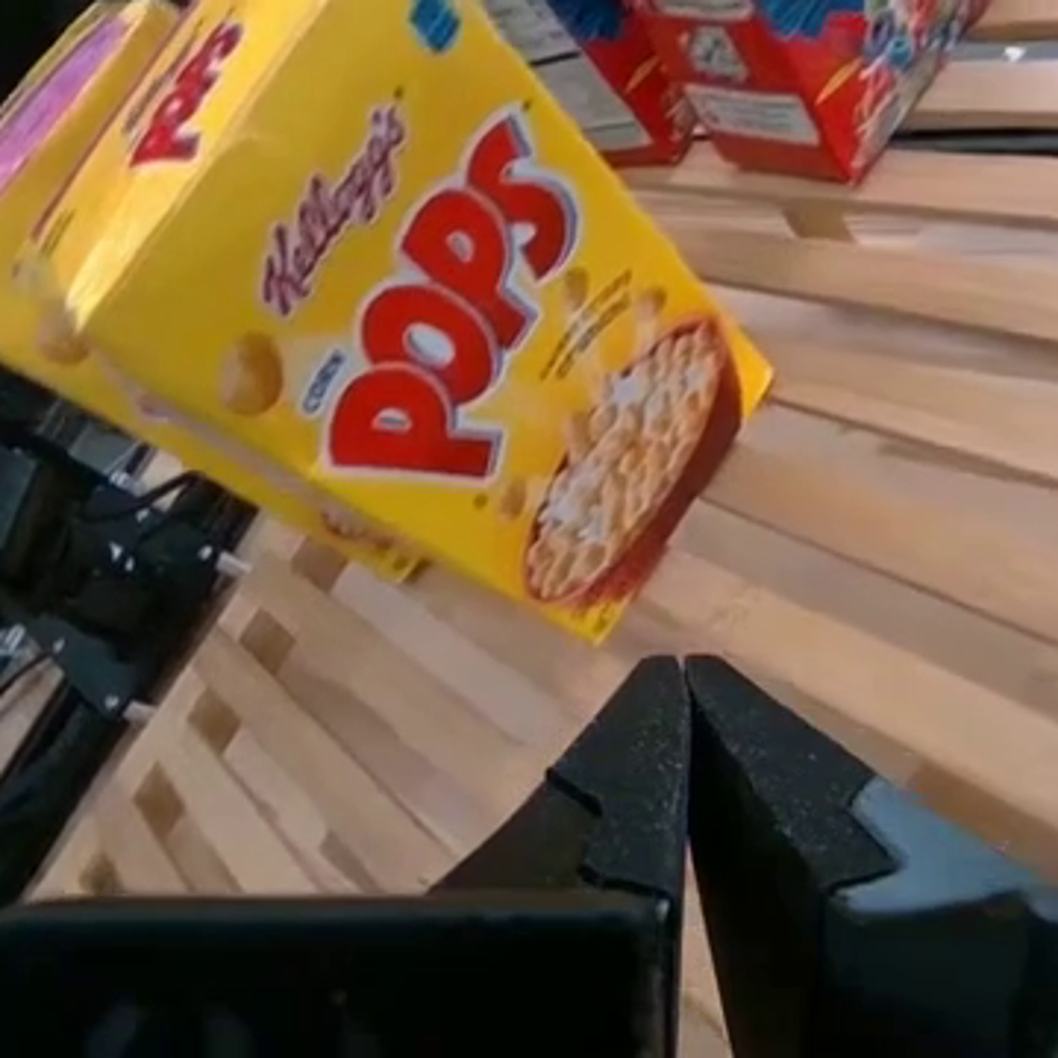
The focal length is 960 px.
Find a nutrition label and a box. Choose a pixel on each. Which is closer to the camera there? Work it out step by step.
Nutrition label: pixel (762, 116), depth ~ 20.4 cm
Box: pixel (351, 254), depth ~ 13.2 cm
Compare the depths: 13.2 < 20.4
Answer: box
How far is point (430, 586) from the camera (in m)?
0.24
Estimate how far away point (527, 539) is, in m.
0.17
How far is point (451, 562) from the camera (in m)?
0.17
